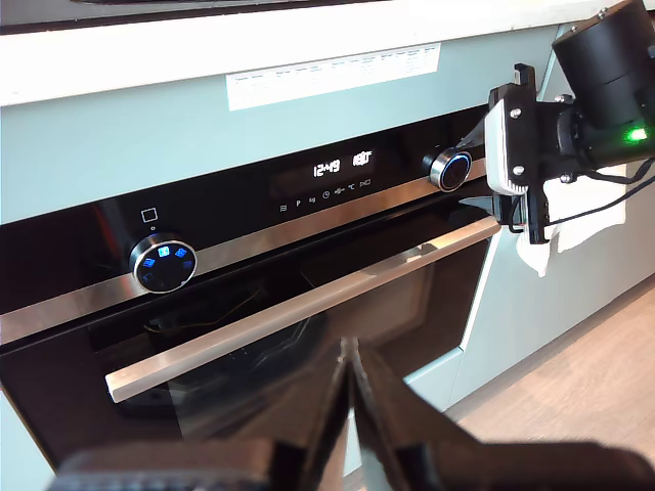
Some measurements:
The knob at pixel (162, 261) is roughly 5.0 cm across.
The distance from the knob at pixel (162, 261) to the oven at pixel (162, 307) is 6.3 cm.
